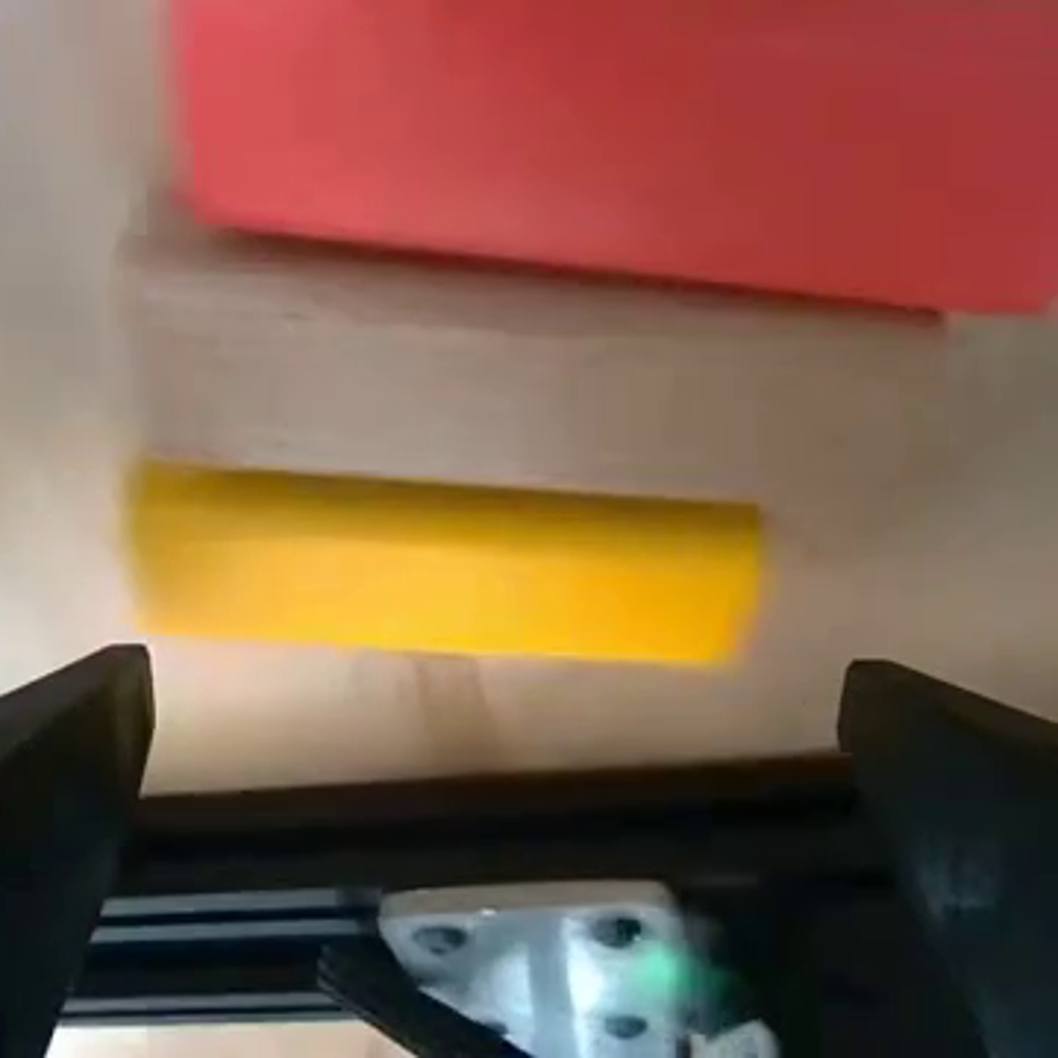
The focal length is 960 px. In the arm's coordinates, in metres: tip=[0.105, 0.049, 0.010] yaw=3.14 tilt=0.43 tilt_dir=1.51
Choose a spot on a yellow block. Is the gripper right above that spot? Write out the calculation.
Yellow block: pixel (283, 556)
Going straight down, the gripper lands at: (520, 617)
Offset right in the image ≈ -0.029 m
Offset up in the image ≈ 0.010 m
Image right, in the arm's axes = (cos(yaw), sin(yaw)) = (cos(3.14), sin(3.14)) = (-1.000, 0.002)
Image up, in the arm's axes = (-sin(yaw), cos(yaw)) = (-0.002, -1.000)
Move = offset right * image right + offset up * image up = -0.029 * (-1.000, 0.002) + 0.010 * (-0.002, -1.000) = (0.029, -0.010) m
Goal = tip + move = (0.105, 0.049) + (0.029, -0.010) = (0.134, 0.039) m
Length of the move = sqrt(0.029^2 + (-0.010)^2) = 0.031 m
Lined up (within 0.02 m)? 0.031 >= 0.02, so no
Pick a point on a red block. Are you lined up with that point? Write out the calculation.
Red block: pixel (889, 151)
Going straight down, the gripper lands at: (520, 617)
Offset right in the image ≈ 0.026 m
Offset up in the image ≈ 0.059 m
Image right, in the arm's axes = (cos(yaw), sin(yaw)) = (cos(3.14), sin(3.14)) = (-1.000, 0.002)
Image up, in the arm's axes = (-sin(yaw), cos(yaw)) = (-0.002, -1.000)
Move = offset right * image right + offset up * image up = 0.026 * (-1.000, 0.002) + 0.059 * (-0.002, -1.000) = (-0.026, -0.059) m
Goal = tip + move = (0.105, 0.049) + (-0.026, -0.059) = (0.079, -0.010) m
Length of the move = sqrt((-0.026)^2 + (-0.059)^2) = 0.064 m
Lined up (within 0.02 m)? 0.064 >= 0.02, so no
